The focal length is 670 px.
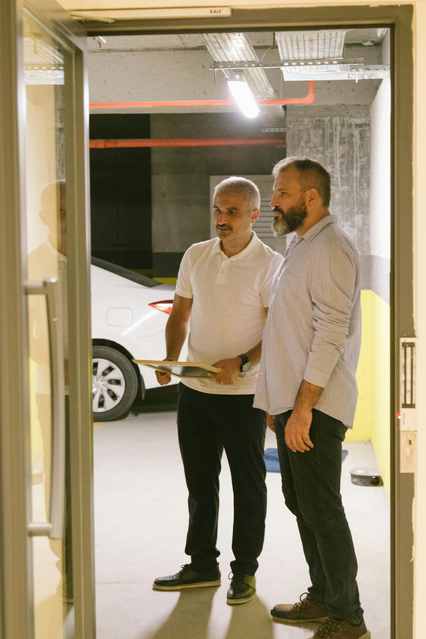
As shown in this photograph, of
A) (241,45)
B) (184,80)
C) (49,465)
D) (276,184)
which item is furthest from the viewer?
(184,80)

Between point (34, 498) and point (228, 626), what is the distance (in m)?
1.31

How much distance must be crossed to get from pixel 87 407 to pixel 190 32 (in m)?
1.21

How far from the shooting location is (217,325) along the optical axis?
2877 millimetres

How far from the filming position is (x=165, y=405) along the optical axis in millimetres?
6652

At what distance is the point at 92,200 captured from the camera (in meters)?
11.1

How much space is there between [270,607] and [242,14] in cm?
228

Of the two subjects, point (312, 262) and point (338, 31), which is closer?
point (312, 262)

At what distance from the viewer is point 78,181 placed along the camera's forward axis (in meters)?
2.04

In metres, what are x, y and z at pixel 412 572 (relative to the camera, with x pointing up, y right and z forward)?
(-0.75, 0.60, 1.97)

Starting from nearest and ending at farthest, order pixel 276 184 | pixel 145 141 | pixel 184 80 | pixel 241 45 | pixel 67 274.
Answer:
pixel 67 274 < pixel 276 184 < pixel 241 45 < pixel 184 80 < pixel 145 141

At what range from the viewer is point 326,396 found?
7.59 ft

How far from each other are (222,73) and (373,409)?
317 cm

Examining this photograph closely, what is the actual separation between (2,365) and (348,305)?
1259 mm

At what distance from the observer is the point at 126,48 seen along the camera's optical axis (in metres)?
5.77

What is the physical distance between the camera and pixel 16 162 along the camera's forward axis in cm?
146

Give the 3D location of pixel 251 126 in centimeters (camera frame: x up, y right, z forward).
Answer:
(282, 57, 976)

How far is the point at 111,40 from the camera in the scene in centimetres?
563

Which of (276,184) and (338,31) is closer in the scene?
(276,184)

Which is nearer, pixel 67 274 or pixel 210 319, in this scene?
pixel 67 274

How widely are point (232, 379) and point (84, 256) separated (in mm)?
940

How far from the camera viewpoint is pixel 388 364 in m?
4.00

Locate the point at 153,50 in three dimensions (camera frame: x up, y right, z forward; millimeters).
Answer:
(2339, -517, 5803)
